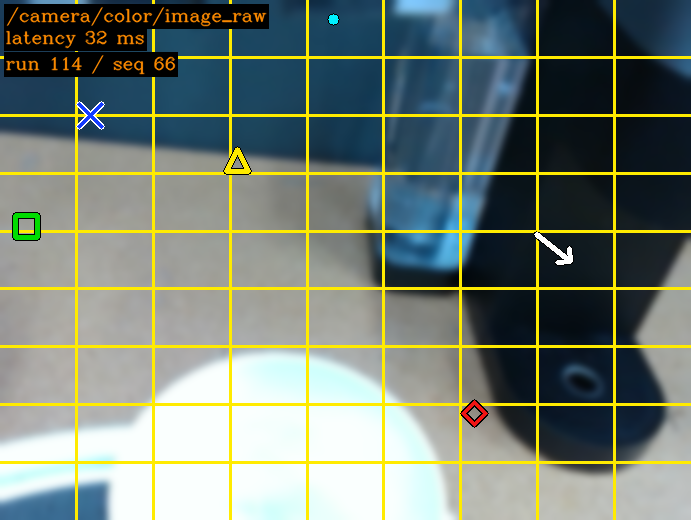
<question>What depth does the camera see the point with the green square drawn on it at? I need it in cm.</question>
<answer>about 61.6 centimetres</answer>
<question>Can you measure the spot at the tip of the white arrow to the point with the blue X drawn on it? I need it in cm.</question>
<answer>about 49.2 centimetres</answer>
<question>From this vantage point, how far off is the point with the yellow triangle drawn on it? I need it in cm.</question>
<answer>about 75.3 centimetres</answer>
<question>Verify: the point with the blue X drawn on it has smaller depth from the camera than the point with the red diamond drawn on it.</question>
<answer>no</answer>
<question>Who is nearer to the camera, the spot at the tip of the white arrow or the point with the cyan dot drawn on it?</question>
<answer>the spot at the tip of the white arrow</answer>
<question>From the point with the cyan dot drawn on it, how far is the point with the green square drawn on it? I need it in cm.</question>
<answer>about 33.8 centimetres</answer>
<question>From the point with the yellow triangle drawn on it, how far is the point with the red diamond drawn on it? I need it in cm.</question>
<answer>about 37.7 centimetres</answer>
